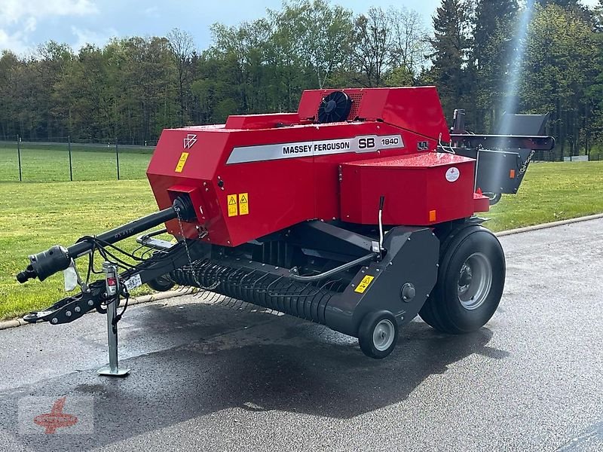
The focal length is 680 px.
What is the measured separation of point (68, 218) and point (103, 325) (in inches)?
292

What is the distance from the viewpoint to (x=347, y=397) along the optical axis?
15.0 ft

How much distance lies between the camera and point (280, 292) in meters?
5.10

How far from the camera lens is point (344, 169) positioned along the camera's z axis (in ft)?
18.2

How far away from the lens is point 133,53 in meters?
63.7

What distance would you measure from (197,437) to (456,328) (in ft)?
8.62

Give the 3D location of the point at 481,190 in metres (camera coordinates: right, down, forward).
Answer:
(1.91, -0.37, 7.23)

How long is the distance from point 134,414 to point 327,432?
1223 millimetres

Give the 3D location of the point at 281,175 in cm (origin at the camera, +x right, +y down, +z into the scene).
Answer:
(-15, -38, 516)

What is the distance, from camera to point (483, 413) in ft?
14.1

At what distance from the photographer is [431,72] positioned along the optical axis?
52719 millimetres

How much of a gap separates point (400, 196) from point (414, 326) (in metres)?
1.37

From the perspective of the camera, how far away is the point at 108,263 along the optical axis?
15.6 feet

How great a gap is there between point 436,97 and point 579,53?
42886 mm

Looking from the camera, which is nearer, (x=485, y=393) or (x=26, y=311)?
(x=485, y=393)

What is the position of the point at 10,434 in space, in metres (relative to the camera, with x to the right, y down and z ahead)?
(-1.71, 1.22, 3.99)

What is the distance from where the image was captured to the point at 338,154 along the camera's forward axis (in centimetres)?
554

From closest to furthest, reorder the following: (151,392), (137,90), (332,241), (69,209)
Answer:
(151,392)
(332,241)
(69,209)
(137,90)

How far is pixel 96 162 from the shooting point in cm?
4244

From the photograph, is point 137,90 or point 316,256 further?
point 137,90

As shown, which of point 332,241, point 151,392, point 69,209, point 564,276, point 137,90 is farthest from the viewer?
point 137,90

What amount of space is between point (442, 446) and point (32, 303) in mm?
4233

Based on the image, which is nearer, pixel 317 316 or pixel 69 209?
pixel 317 316
